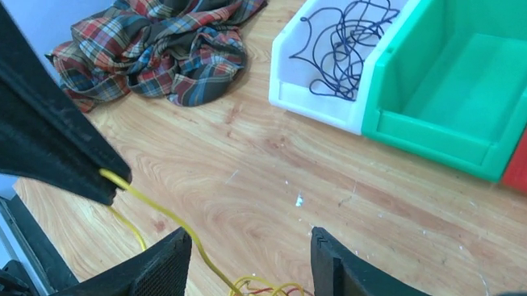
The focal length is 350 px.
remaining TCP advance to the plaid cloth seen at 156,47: 394 mm
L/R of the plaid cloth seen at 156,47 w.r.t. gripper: Left
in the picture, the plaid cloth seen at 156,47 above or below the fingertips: Above
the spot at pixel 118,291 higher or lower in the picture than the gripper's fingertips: Lower
